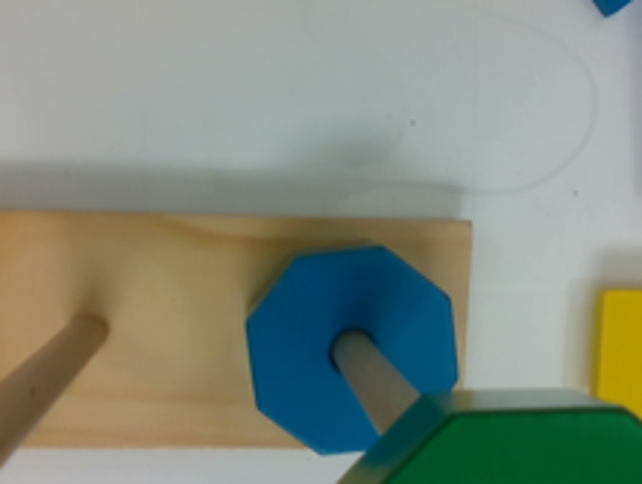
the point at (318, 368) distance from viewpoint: 11.8 in
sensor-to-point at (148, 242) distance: 12.7 in
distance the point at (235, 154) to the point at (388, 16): 3.0 in
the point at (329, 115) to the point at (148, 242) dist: 3.3 in
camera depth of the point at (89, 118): 13.2 in
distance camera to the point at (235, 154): 13.4 in
